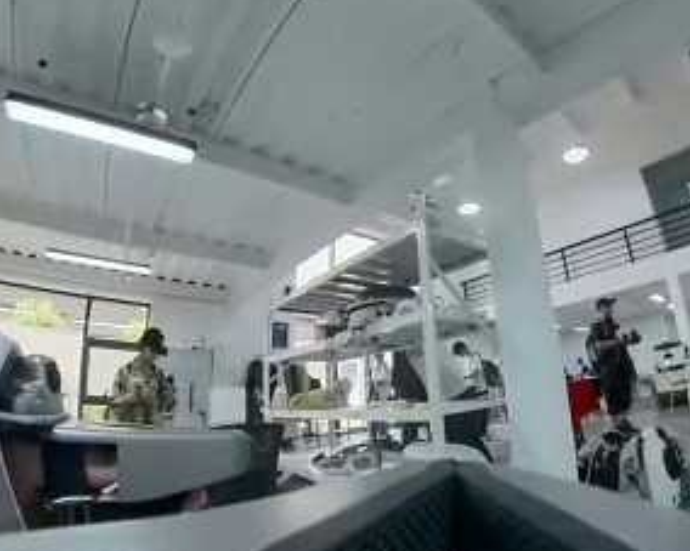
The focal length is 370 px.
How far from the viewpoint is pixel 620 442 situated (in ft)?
4.68

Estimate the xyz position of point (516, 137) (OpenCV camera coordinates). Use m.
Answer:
(0.921, -0.794, 1.819)

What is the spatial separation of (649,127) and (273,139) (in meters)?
6.42

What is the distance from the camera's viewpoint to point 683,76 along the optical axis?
3.88 metres

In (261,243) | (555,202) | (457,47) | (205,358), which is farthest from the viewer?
(555,202)

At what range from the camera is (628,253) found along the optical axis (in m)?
5.04

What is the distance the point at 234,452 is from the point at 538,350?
1.55m

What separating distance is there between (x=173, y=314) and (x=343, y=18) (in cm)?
473.3

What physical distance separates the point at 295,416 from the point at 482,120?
2.09 m

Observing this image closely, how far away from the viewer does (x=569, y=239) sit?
5.99 metres

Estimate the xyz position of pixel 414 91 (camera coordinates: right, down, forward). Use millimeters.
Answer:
(355, -1074, 1979)

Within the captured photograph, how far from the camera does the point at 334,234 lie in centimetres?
332.2

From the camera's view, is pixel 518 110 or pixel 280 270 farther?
pixel 280 270

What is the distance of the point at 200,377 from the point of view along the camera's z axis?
505.7cm

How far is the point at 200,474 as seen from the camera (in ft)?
0.58

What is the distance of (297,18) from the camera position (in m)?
1.58

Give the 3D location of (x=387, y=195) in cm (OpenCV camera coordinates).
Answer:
(29.6, -59.0, 267.1)

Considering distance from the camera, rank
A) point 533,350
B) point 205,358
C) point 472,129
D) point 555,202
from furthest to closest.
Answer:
point 555,202 → point 205,358 → point 472,129 → point 533,350

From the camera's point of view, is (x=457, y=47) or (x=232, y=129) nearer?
(x=457, y=47)

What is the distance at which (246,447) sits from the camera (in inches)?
7.73

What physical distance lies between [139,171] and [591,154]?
698.3 cm

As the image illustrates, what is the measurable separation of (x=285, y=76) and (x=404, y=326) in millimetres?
1486

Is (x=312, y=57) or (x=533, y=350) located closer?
(x=533, y=350)
